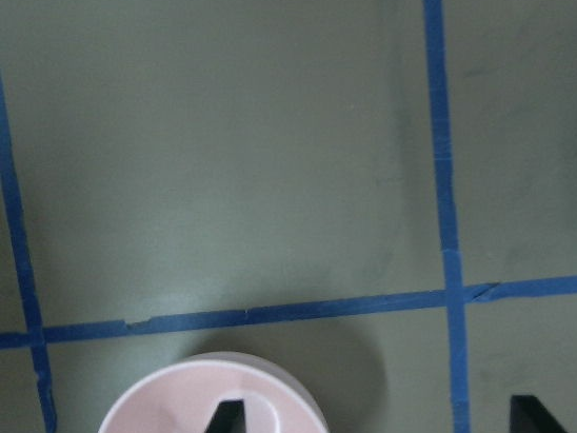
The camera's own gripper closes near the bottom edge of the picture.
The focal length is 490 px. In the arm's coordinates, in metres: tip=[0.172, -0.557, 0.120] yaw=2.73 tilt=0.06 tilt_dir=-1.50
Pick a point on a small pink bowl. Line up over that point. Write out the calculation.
Small pink bowl: at (155, 424)
Spot straight below the gripper: (367, 329)
Offset right in the picture ≈ -0.117 m
Offset up in the picture ≈ -0.046 m
Picture right, in the arm's axes = (cos(yaw), sin(yaw)) = (cos(2.73), sin(2.73)) = (-0.916, 0.400)
Picture up, in the arm's axes = (-sin(yaw), cos(yaw)) = (-0.400, -0.916)
Move = offset right × picture right + offset up × picture up = -0.117 × (-0.916, 0.400) + (-0.046) × (-0.400, -0.916) = (0.126, -0.005) m
New position = tip + move = (0.172, -0.557) + (0.126, -0.005) = (0.298, -0.562) m
Length of the move = √(0.126² + (-0.005)²) = 0.126 m
Lined up to begin with (within 0.02 m)? 0.126 ≥ 0.02, so no
